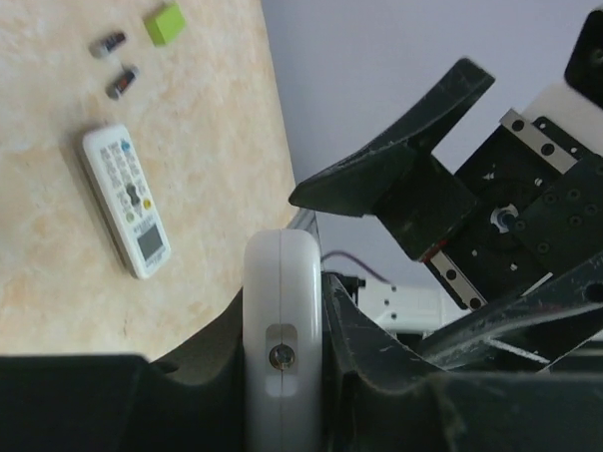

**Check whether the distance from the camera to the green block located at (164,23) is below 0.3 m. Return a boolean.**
False

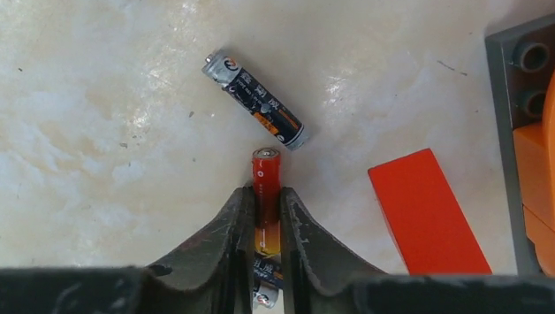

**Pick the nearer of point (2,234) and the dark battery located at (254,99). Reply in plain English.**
Of point (2,234) and the dark battery located at (254,99), the camera is closer to the dark battery located at (254,99).

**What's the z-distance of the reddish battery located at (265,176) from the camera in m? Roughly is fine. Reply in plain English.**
As far as I can tell, the reddish battery located at (265,176) is 0.14 m from the camera.

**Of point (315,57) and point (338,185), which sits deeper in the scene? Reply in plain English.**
Ranking point (315,57) and point (338,185) by depth, the farther comes out as point (338,185).

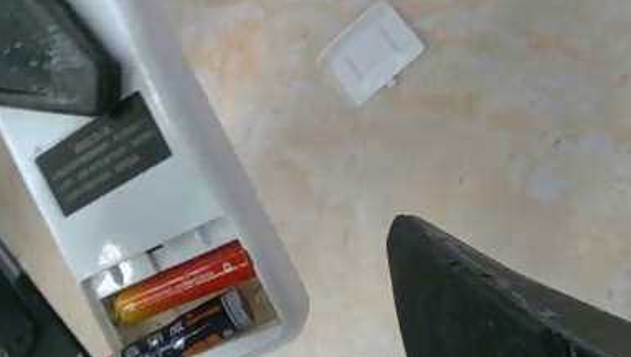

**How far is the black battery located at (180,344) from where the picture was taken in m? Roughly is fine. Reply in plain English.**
Seen from the camera, the black battery located at (180,344) lies at a depth of 0.17 m.

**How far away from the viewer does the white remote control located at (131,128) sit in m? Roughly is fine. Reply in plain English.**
The image puts the white remote control located at (131,128) at a depth of 0.16 m.

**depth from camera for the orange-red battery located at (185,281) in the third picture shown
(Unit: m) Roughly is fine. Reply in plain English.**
The estimated depth of the orange-red battery located at (185,281) in the third picture shown from the camera is 0.17 m.

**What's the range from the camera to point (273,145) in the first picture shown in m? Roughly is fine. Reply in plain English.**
The depth at point (273,145) in the first picture shown is 0.71 m.

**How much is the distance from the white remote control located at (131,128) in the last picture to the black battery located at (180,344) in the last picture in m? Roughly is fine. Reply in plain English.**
The distance separating the white remote control located at (131,128) in the last picture and the black battery located at (180,344) in the last picture is roughly 0.05 m.

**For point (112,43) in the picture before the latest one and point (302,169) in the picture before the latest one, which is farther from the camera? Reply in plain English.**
Of the pair point (112,43) in the picture before the latest one and point (302,169) in the picture before the latest one, the one farther out is point (302,169) in the picture before the latest one.

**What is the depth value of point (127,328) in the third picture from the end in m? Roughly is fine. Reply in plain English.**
From the lens, point (127,328) in the third picture from the end is about 0.38 m away.

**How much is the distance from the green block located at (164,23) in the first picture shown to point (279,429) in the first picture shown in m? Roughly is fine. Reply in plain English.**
The vector from the green block located at (164,23) in the first picture shown to point (279,429) in the first picture shown has a length of 0.44 m.

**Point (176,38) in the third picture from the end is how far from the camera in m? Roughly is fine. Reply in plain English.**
Along the camera's viewing axis, point (176,38) in the third picture from the end is 0.46 m out.

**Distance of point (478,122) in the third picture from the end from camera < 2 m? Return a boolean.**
True

